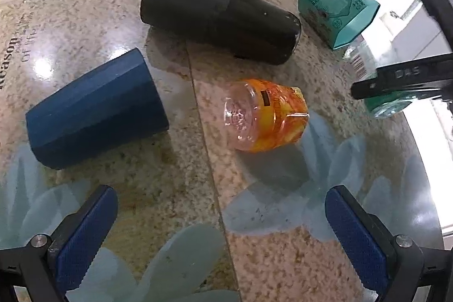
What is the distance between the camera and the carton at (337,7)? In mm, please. around 284 millimetres
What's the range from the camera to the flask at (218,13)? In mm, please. around 234 millimetres
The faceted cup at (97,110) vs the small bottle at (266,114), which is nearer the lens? the faceted cup
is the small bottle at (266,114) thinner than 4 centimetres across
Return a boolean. false
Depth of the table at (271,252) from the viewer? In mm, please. around 199 millimetres
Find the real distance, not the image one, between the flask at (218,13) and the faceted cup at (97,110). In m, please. around 0.149 metres
